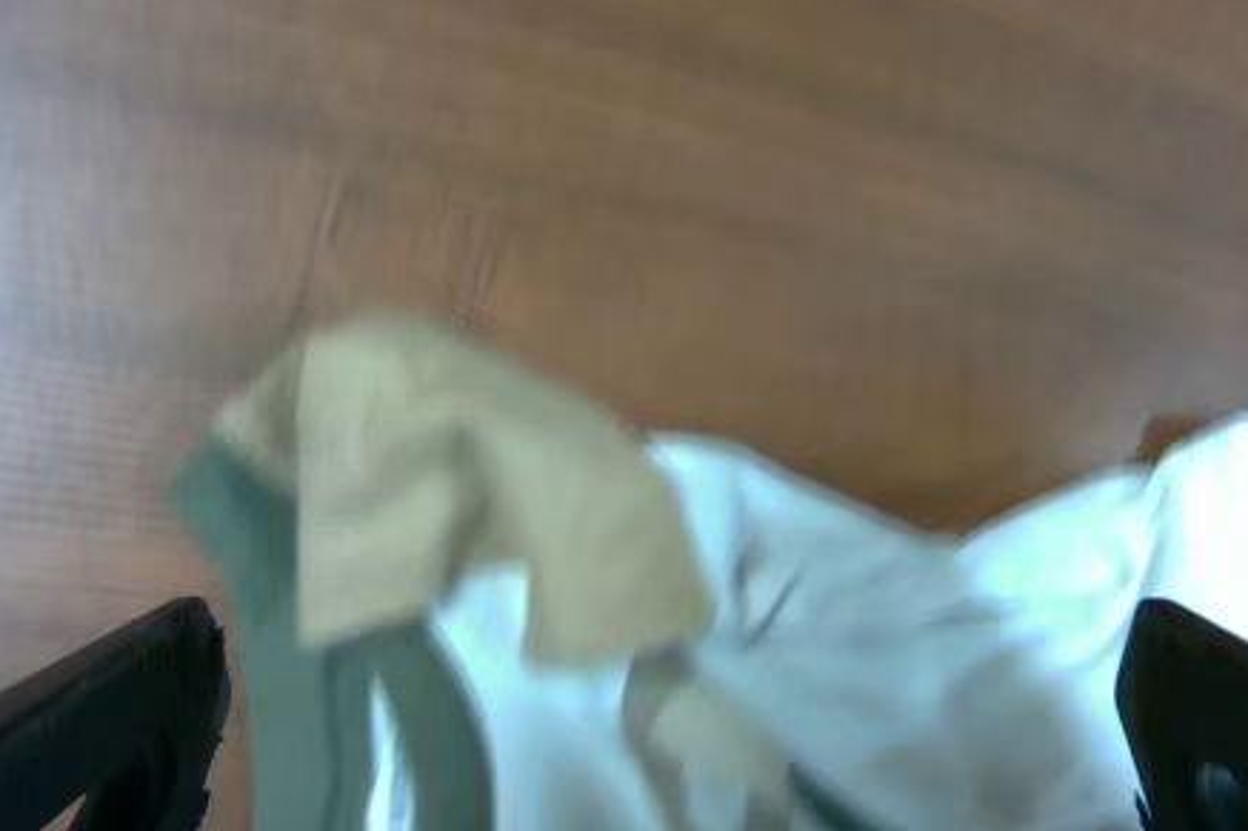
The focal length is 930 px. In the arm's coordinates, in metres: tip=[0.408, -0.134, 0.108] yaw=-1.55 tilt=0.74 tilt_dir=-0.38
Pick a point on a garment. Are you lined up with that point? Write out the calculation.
Garment: pixel (881, 698)
Going straight down, the gripper lands at: (494, 575)
Gap right in the picture ≈ 0.098 m
Gap up in the picture ≈ -0.031 m
Picture right, in the arm's axes = (cos(yaw), sin(yaw)) = (cos(-1.55), sin(-1.55)) = (0.021, -1.000)
Picture up, in the arm's axes = (-sin(yaw), cos(yaw)) = (1.000, 0.021)
Move = gap right * picture right + gap up * picture up = 0.098 * (0.021, -1.000) + (-0.031) * (1.000, 0.021) = (-0.029, -0.099) m
Goal = tip + move = (0.408, -0.134) + (-0.029, -0.099) = (0.379, -0.233) m
Length of the move = sqrt((-0.029)^2 + (-0.099)^2) = 0.103 m
Lined up (within 0.02 m)? 0.103 >= 0.02, so no
